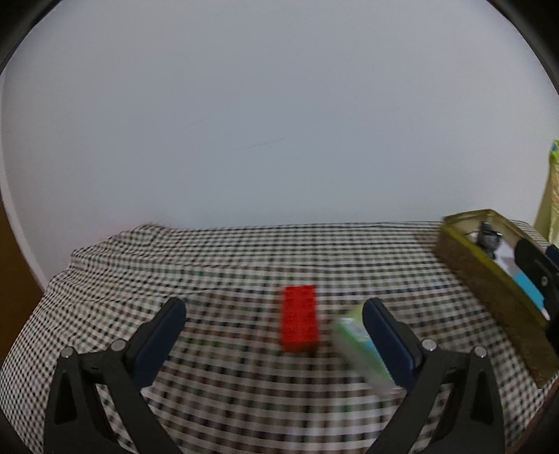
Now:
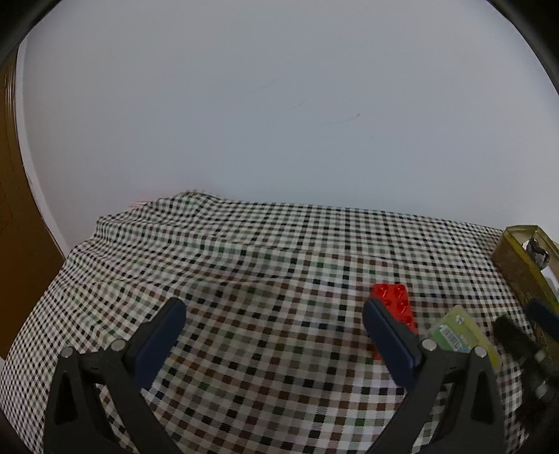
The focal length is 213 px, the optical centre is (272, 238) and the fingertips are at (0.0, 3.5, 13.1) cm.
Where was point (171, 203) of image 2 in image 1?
[131, 235]
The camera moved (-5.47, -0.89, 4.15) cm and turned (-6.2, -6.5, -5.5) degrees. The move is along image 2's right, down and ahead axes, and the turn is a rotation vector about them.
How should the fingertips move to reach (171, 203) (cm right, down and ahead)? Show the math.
Same point in image 1: (131, 235)
Lens distortion: too large to triangulate
Depth by eye ≈ 30.2 cm
Right of the camera ≈ -15.8 cm
Down from the camera ≈ -5.5 cm
Offset = (right, down, depth) - fingertips = (-15.8, -5.5, 30.2) - (0.0, 3.5, 13.1) = (-15.8, -9.0, 17.1) cm
If I closed now, would that point be between the fingertips? no
